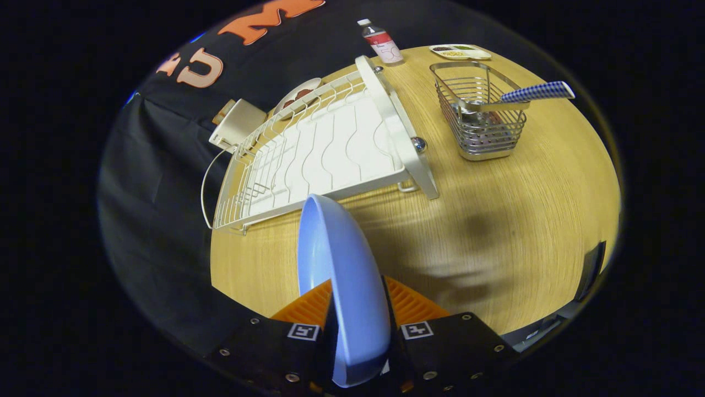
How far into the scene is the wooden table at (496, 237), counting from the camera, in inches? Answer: Roughly 5.3 inches.
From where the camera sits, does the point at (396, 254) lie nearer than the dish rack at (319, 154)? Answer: Yes.
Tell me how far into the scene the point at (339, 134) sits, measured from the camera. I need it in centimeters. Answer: Roughly 27.9 centimeters.
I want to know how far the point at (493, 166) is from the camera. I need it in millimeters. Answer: Roughly 156 millimeters.
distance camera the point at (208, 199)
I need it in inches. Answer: Roughly 30.5 inches.
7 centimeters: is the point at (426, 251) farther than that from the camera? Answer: Yes.
